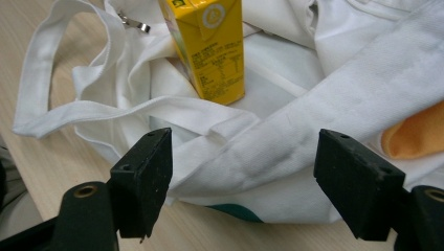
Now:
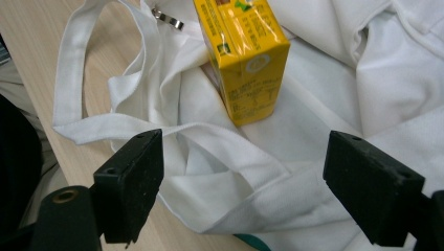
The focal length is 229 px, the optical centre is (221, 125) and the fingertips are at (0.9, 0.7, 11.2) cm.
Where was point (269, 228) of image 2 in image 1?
[249, 182]
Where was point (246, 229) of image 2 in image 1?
[223, 184]
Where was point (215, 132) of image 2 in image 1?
[184, 103]
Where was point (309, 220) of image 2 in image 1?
[289, 165]
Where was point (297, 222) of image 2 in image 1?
[277, 169]
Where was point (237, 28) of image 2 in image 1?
out of view
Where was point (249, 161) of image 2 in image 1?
[220, 120]
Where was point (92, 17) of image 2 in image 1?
[59, 29]
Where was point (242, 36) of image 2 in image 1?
out of view
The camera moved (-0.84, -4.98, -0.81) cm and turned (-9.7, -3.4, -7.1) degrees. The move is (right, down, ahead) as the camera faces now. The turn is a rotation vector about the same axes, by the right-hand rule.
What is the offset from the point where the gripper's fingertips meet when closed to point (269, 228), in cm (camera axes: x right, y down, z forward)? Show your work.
In image 1: (249, 182)
Lens distortion: small
With the camera's turn undone = (249, 182) rotated by (9.7, 3.4, 7.1) degrees = (257, 146)
Disparity in y = 146 − 228 = -82 px
Pixels from centre = 146 − 125 = 21 px
Depth = (focal length × move down − pixels from centre × move ahead) / disparity = (229 × (-4.98) − 21 × (-0.81)) / (-82) = (-1140.42 − (-17.01)) / (-82) = -1123.41 / (-82) = 13.7 cm
Right of the camera = (x − centre x) × depth / focal length = (269 − 221) × 13.7 / 229 = 2.9 cm
Down from the camera = (y − centre y) × depth / focal length = (228 − 125) × 13.7 / 229 = 6.2 cm
From the fingertips = (right, down, depth) − fingertips = (2.9, 6.2, 13.7) − (0.9, 0.7, 11.2) = (2.0, 5.5, 2.5) cm
Would the fingertips close on that exact spot? no
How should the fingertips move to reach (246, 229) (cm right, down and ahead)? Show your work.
In image 1: (223, 184)
Lens distortion: small
With the camera's turn undone = (223, 184) rotated by (9.7, 3.4, 7.1) degrees = (232, 145)
Disparity in y = 145 − 229 = -84 px
Pixels from centre = 145 − 125 = 20 px
Depth = (focal length × move down − pixels from centre × move ahead) / disparity = (229 × (-4.98) − 20 × (-0.81)) / (-84) = (-1140.42 − (-16.2)) / (-84) = -1124.22 / (-84) = 13.4 cm
Right of the camera = (x − centre x) × depth / focal length = (246 − 221) × 13.4 / 229 = 1.5 cm
Down from the camera = (y − centre y) × depth / focal length = (229 − 125) × 13.4 / 229 = 6.1 cm
From the fingertips = (right, down, depth) − fingertips = (1.5, 6.1, 13.4) − (0.9, 0.7, 11.2) = (0.6, 5.4, 2.2) cm
Would the fingertips close on that exact spot? no
